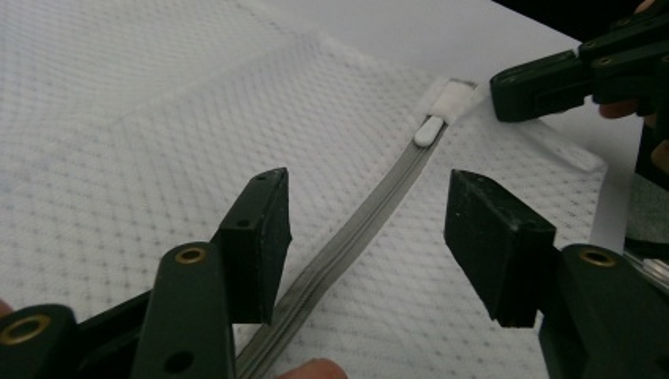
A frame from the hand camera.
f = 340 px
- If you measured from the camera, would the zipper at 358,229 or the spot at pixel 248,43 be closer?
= zipper at 358,229
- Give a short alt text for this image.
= Black gripper jaws over a zipped white cloth
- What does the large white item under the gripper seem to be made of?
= Textured, mesh-like fabric
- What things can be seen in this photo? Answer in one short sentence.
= A white textured cloth with a grey zipper, black gripper jaws, part of another black gripper, and some fingertips.
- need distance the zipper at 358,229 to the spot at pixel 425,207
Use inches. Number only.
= 1.6
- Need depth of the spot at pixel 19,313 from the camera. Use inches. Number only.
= 2.1
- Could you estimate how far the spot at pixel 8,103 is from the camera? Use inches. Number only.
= 6.4
